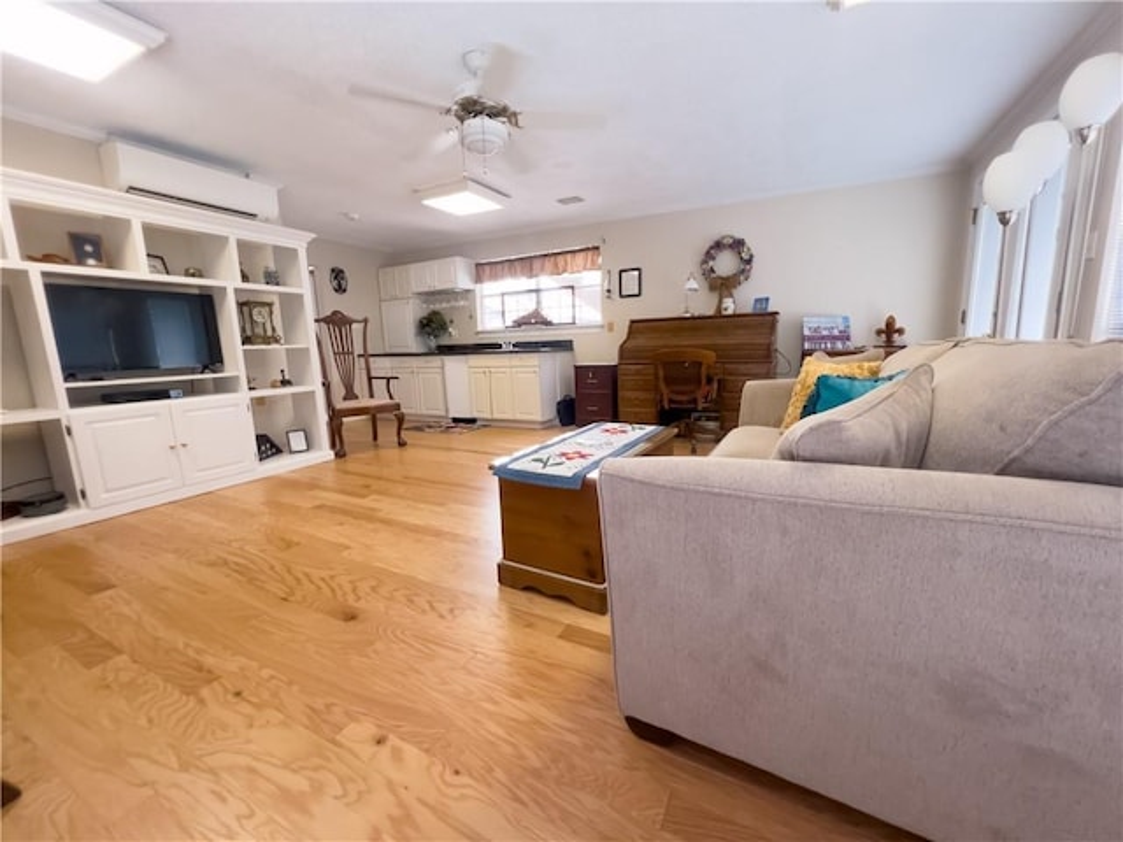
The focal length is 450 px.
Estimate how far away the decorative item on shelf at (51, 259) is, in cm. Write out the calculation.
Edges: (26, 256), (71, 261)
Real size ≈ 24.0 cm
Size in the image = sqrt((71 - 26)^2 + (261 - 256)^2) = 45 px
Depth = focal length * real size / size in the image = 450 * 24.0 / 45 = 240.0 cm
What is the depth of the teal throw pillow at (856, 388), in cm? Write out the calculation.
Edges: (799, 415), (904, 373)
Real size ≈ 41.5 cm
Size in the image = sqrt((904 - 799)^2 + (415 - 373)^2) = 113 px
Depth = focal length * real size / size in the image = 450 * 41.5 / 113 = 165.3 cm
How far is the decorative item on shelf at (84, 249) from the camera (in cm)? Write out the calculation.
Edges: (70, 249), (103, 249)
Real size ≈ 18.5 cm
Size in the image = 103 - 70 = 33 px
Depth = focal length * real size / size in the image = 450 * 18.5 / 33 = 252.3 cm
